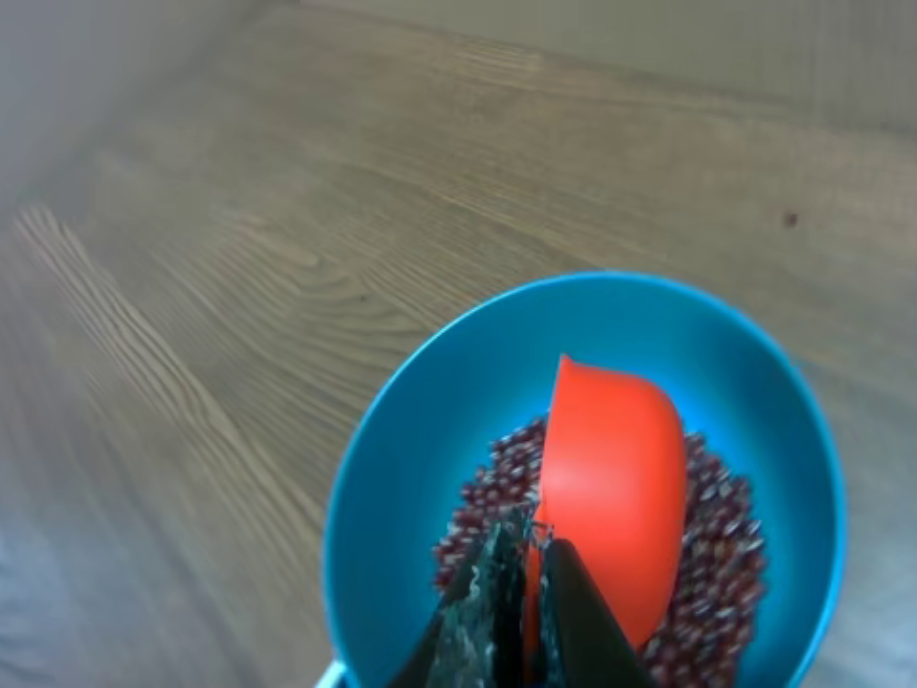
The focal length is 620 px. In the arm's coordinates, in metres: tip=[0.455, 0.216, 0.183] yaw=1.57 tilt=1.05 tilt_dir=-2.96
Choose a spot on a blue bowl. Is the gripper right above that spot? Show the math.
Blue bowl: at (635, 323)
Going straight down, the gripper lands at: (665, 666)
Offset right in the picture ≈ 0.005 m (as if seen from straight overhead; perspective puts the point's pixel left of the landing spot)
Offset up in the picture ≈ 0.118 m
Picture right, in the arm's axes = (cos(yaw), sin(yaw)) = (cos(1.57), sin(1.57)) = (0.001, 1.000)
Picture up, in the arm's axes = (-sin(yaw), cos(yaw)) = (-1.000, 0.001)
Move = offset right * picture right + offset up * picture up = 0.005 * (0.001, 1.000) + 0.118 * (-1.000, 0.001) = (-0.118, 0.005) m
New position = tip + move = (0.455, 0.216) + (-0.118, 0.005) = (0.337, 0.221) m
Length of the move = sqrt((-0.118)^2 + 0.005^2) = 0.118 m
Lined up (within 0.02 m)? 0.118 >= 0.02, so no
